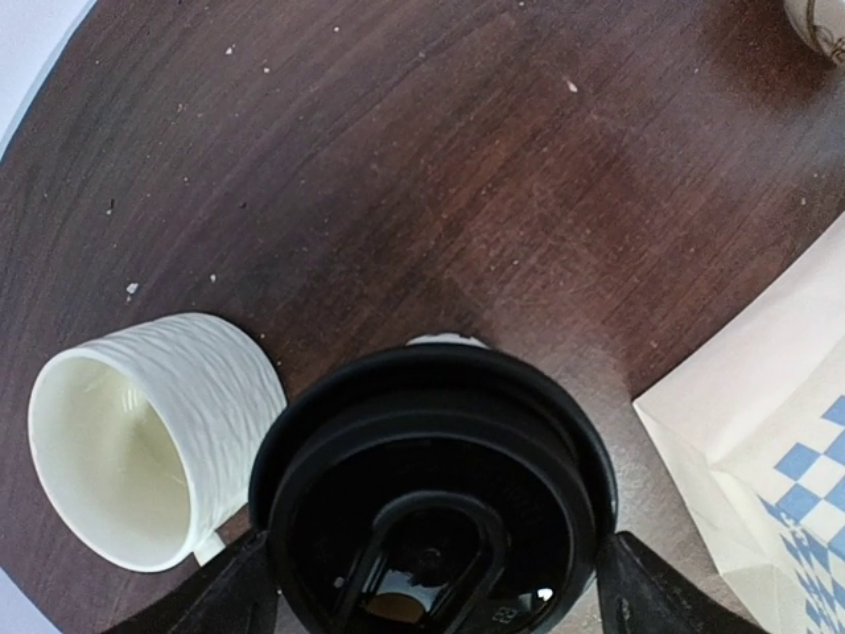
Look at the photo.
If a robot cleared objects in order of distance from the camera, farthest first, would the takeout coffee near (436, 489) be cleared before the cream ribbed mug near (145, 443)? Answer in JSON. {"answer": "no"}
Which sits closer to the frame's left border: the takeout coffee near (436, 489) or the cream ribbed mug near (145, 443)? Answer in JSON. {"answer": "the cream ribbed mug"}
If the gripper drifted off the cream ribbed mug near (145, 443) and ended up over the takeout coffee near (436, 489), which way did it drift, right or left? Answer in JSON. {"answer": "right"}
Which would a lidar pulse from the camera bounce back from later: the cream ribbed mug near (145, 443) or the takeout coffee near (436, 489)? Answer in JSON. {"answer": "the cream ribbed mug"}
